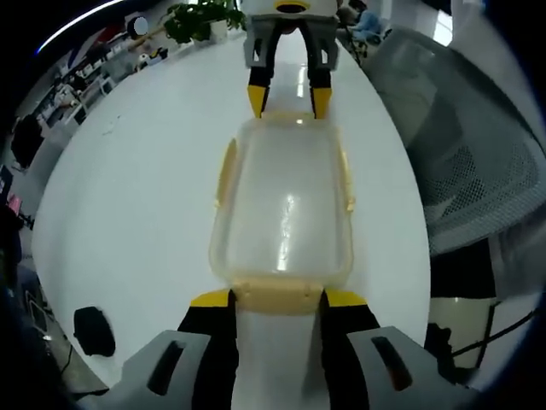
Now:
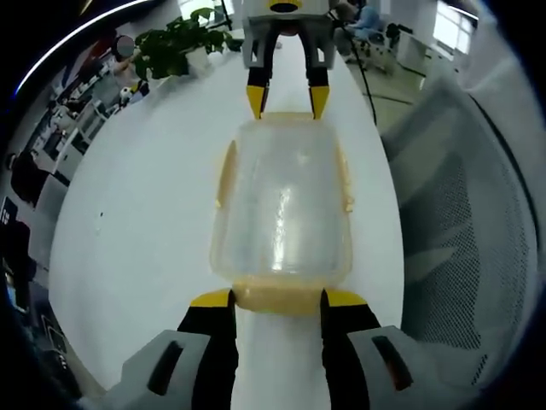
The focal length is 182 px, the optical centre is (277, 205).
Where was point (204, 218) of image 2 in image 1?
[226, 87]
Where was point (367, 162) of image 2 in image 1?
[349, 72]
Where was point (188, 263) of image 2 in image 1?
[207, 107]
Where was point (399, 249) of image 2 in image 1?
[382, 106]
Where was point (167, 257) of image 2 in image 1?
[186, 110]
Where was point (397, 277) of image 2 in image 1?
[385, 118]
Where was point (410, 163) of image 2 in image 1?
[383, 77]
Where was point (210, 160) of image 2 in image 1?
[233, 68]
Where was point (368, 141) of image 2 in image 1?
[351, 66]
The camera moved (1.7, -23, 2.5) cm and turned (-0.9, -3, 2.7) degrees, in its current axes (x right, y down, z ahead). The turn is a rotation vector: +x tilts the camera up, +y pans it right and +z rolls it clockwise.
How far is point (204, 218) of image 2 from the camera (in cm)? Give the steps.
Match in image 1: (226, 87)
Lens distortion: too large to triangulate
Estimated depth ≈ 24.3 cm
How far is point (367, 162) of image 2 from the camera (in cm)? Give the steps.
Match in image 1: (349, 72)
Lens distortion: too large to triangulate
Estimated depth ≈ 25.2 cm
